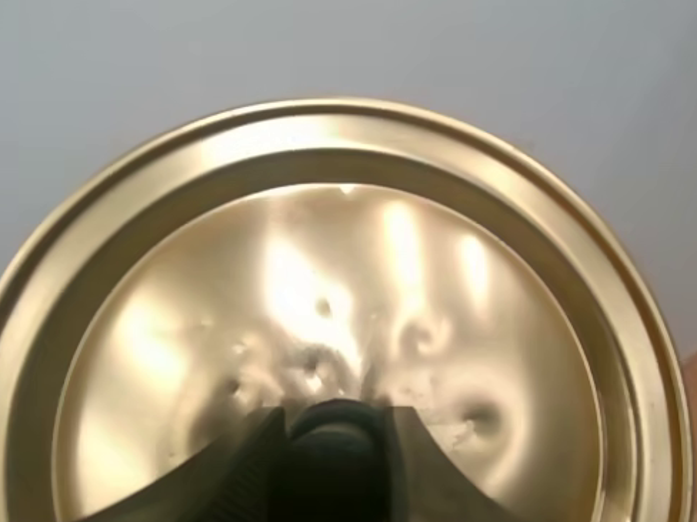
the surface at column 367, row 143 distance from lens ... 0.140 m.
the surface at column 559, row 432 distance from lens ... 0.137 m.
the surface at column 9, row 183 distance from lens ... 0.332 m.
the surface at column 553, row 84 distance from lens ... 0.391 m.
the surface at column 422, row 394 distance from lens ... 0.139 m.
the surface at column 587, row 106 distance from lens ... 0.407 m.
